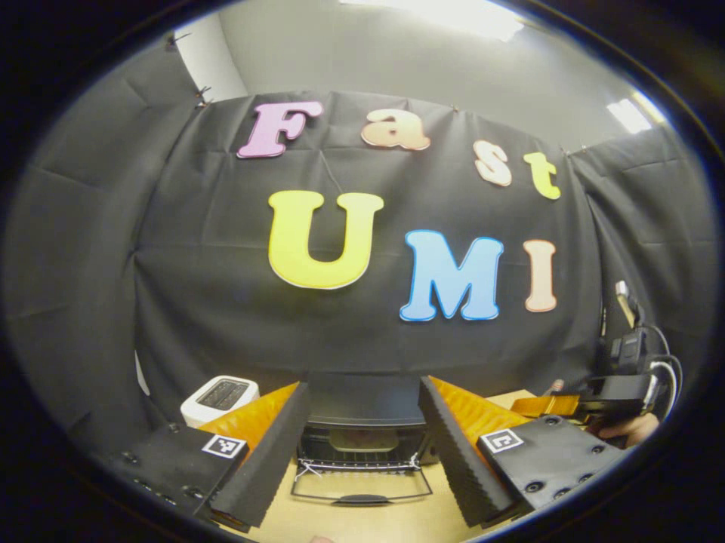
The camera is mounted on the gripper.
The white toaster near <219, 398> — depth?
[1] 40.7 cm [2] 20.6 cm [3] 28.9 cm [4] 57.2 cm
1
Point <387, 211> — depth?
[1] 362.5 cm [2] 77.8 cm [3] 168.0 cm
2
Point <379, 356> — depth?
[1] 321.0 cm [2] 150.0 cm [3] 70.1 cm [4] 32.8 cm
3
The black electric oven near <364, 403> — depth?
[1] 10.8 cm [2] 17.1 cm [3] 43.2 cm [4] 27.2 cm
3
Point <351, 423> — depth?
[1] 63.3 cm [2] 35.1 cm
2
Point <240, 374> — depth?
[1] 66.2 cm [2] 95.4 cm
1
Depth of point <311, 105> from the viewer?
[1] 79.2 cm [2] 53.5 cm
1
what is distance of point <291, 251> to the camera
[1] 71.6 cm [2] 153.5 cm
1
